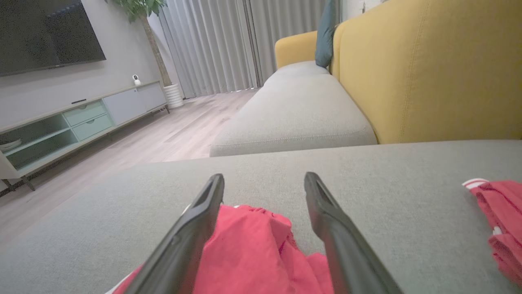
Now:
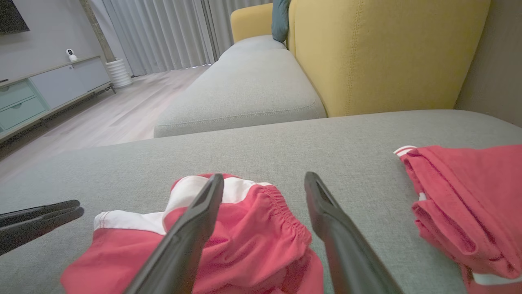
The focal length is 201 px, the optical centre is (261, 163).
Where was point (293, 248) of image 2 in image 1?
hidden
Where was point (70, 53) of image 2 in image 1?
[135, 78]
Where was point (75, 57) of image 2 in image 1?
[139, 82]
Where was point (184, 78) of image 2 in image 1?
[229, 101]
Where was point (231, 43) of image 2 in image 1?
[274, 69]
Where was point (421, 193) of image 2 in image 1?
[495, 227]
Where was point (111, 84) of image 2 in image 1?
[166, 105]
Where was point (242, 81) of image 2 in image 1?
[290, 106]
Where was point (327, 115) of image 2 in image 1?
[378, 141]
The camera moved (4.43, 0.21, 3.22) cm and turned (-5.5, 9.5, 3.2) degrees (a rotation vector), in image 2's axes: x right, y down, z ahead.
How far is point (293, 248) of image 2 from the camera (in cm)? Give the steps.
In image 1: hidden, so can't triangulate
Depth ≈ 14.4 cm
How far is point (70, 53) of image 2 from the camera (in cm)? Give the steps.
In image 1: (135, 78)
Lens distortion: too large to triangulate
Depth ≈ 237.3 cm
